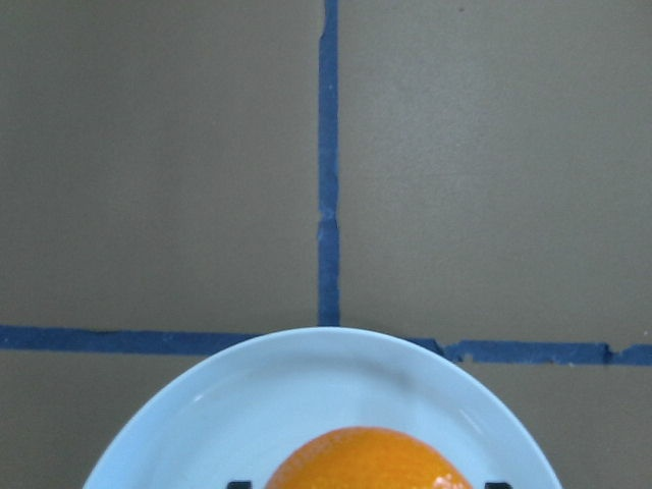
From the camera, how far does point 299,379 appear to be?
189mm

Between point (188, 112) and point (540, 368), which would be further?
point (188, 112)

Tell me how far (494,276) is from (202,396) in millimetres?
137

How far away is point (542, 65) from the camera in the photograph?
0.826 feet

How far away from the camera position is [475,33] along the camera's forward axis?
0.255 metres

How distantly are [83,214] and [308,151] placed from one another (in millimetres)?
107

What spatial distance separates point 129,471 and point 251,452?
4.4cm

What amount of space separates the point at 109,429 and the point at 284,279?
0.092 meters

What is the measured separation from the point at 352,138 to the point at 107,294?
0.133m

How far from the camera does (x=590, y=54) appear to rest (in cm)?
25.6

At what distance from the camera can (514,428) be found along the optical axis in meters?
0.183

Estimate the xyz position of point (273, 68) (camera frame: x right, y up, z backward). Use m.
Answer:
(-0.027, 0.089, -0.240)

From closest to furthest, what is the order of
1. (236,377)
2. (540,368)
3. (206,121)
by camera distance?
(236,377)
(540,368)
(206,121)

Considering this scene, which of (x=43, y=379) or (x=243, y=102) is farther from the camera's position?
(x=243, y=102)

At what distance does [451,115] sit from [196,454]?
194 millimetres

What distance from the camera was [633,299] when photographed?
0.219 metres

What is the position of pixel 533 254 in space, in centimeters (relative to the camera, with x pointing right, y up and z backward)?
(9.7, -0.5, -22.1)

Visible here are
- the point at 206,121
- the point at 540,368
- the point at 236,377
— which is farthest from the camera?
the point at 206,121

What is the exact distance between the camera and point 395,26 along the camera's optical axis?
0.252 m

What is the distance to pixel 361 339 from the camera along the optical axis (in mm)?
187

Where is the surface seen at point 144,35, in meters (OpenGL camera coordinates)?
(-0.093, 0.106, -0.240)

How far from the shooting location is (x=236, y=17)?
0.247 m

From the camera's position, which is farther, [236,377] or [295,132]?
[295,132]
